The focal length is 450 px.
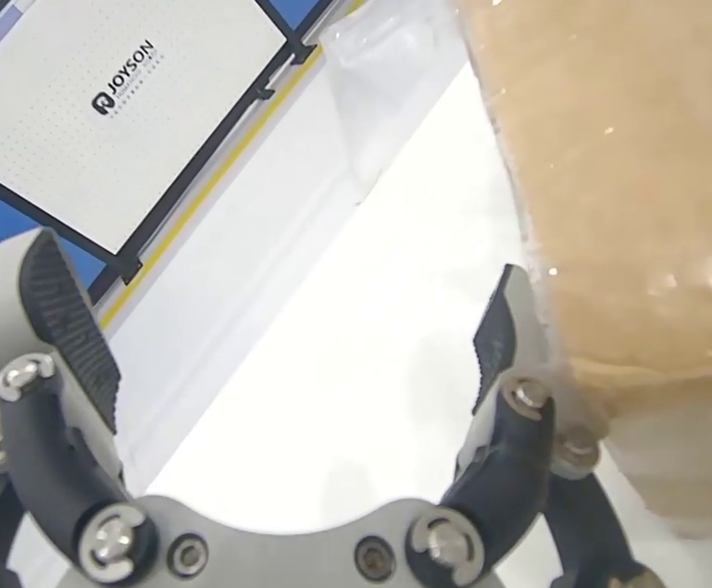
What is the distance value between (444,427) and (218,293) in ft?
4.800

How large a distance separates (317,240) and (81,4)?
148.9cm

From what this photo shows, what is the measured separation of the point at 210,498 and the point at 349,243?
21.6 cm

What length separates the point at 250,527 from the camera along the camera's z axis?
0.289 meters

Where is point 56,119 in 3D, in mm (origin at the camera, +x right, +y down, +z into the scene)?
(-1322, -767, 1696)

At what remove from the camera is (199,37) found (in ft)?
6.318

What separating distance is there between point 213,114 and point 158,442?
5.212ft

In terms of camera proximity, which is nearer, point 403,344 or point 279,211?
point 403,344

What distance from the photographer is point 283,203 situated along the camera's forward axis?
164.2 centimetres

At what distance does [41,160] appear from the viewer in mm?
1722

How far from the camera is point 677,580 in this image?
18.2 cm

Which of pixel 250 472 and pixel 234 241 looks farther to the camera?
pixel 234 241

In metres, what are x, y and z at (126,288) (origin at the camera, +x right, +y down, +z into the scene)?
(-1.150, -0.017, 2.093)

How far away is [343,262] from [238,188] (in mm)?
1703

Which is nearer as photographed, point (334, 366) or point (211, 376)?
point (334, 366)

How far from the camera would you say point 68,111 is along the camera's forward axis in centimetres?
171.5

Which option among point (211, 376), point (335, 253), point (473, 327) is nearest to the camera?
point (473, 327)

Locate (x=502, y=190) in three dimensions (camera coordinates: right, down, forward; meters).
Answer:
(0.096, -0.069, 0.306)

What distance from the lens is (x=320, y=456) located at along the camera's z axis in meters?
0.286

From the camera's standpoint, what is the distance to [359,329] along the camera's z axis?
31.5 centimetres

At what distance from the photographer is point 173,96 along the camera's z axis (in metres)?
1.969

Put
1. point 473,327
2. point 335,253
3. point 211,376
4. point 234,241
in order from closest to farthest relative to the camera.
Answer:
point 473,327 → point 335,253 → point 211,376 → point 234,241

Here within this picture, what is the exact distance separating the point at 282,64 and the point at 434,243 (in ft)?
7.605
